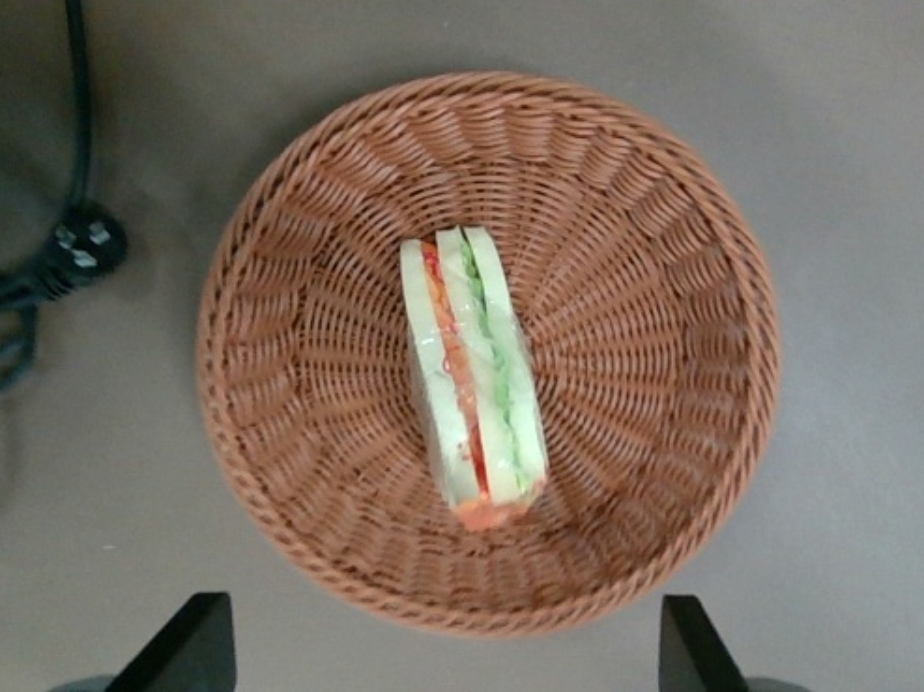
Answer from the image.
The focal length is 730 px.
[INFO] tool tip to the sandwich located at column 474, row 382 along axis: 16.4 centimeters
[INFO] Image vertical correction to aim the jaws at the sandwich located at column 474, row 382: up
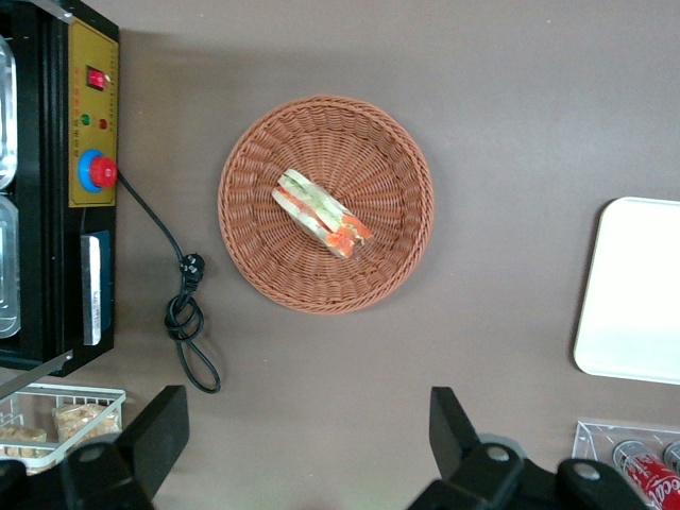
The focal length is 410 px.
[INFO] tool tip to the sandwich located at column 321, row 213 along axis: 35.2 centimeters
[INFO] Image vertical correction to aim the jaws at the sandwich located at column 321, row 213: up
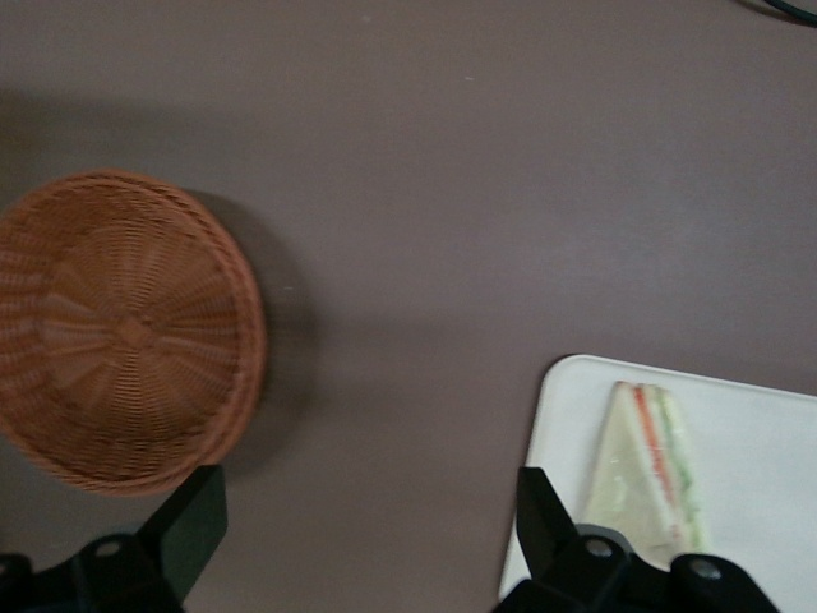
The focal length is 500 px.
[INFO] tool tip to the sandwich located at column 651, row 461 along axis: 25.7 centimeters
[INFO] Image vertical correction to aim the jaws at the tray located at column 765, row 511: down
